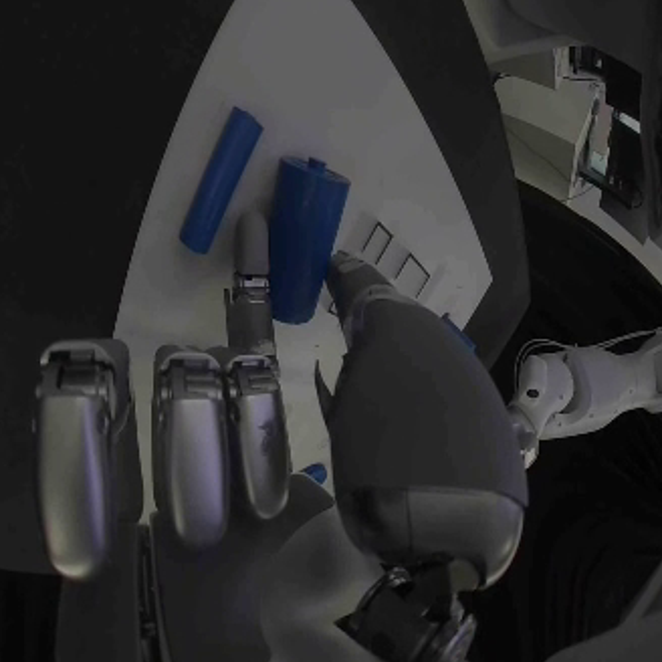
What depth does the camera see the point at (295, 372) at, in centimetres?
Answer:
20.2 cm
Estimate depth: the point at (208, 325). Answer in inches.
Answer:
5.5 in
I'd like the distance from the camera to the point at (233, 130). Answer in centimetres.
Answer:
8.8 cm
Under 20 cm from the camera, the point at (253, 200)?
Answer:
yes
